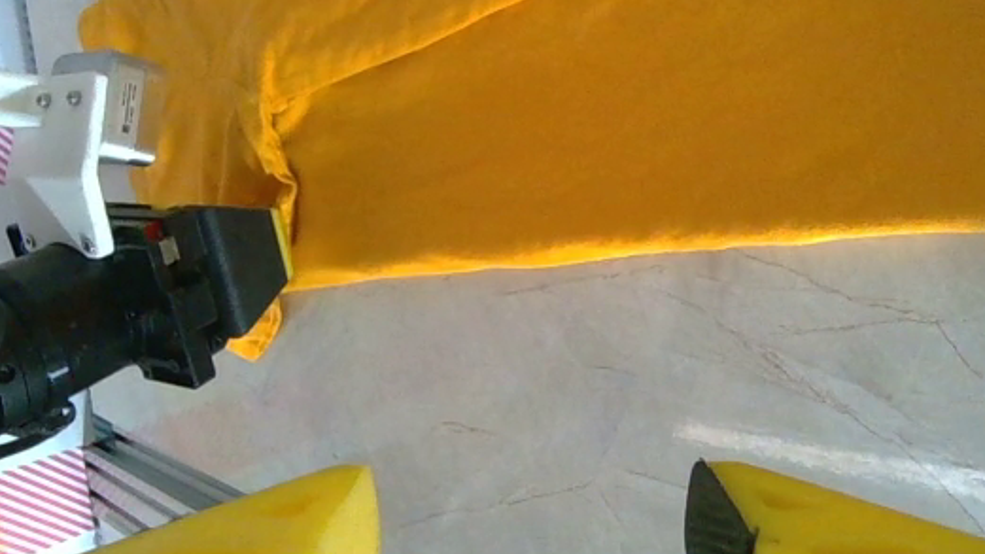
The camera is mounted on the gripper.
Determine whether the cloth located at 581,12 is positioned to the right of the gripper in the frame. yes
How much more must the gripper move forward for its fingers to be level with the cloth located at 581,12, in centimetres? About 18.6cm along the axis.
